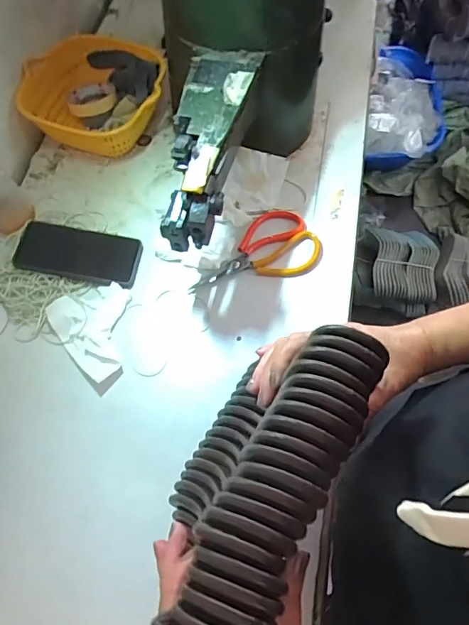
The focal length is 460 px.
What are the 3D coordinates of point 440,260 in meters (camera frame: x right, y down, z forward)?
(0.601, -0.152, 1.335)

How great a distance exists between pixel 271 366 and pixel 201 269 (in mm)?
314

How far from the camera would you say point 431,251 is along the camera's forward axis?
1.348 m

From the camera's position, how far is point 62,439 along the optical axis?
55.0cm

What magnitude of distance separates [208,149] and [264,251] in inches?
7.34

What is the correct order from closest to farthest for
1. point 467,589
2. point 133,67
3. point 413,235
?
point 467,589 < point 133,67 < point 413,235

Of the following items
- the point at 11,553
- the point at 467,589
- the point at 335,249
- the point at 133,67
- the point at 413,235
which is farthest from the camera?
the point at 413,235

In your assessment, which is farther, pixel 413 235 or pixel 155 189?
pixel 413 235

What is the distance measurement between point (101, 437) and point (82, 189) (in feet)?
1.302

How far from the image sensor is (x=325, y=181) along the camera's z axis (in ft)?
2.312

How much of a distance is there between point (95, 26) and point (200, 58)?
0.510 meters

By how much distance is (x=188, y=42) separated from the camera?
0.575 metres

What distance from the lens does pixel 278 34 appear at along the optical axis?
56.7cm

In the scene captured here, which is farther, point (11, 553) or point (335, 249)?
point (335, 249)

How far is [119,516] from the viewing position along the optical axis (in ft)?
1.671

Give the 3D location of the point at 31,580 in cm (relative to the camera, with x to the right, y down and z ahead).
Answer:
(-20.9, 27.7, 47.3)

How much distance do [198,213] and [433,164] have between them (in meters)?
1.431

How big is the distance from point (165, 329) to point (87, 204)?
9.87 inches

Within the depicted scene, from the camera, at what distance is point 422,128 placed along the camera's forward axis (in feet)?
4.796

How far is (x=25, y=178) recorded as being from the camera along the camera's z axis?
73.4 centimetres

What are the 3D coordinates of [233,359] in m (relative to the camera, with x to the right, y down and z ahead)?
(-0.001, 0.059, 0.584)

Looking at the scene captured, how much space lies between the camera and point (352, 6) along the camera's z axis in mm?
875
